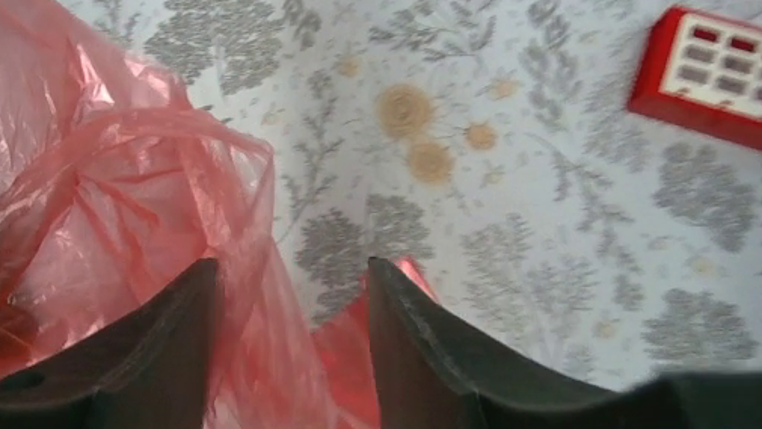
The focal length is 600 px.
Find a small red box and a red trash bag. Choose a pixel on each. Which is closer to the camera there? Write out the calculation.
Small red box: at (708, 79), depth ~ 36.0 cm
Red trash bag: at (77, 182), depth ~ 12.8 cm
Depths: 12.8 < 36.0
Answer: red trash bag
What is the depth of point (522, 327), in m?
0.374
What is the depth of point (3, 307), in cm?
12.3
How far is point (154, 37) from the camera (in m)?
0.456
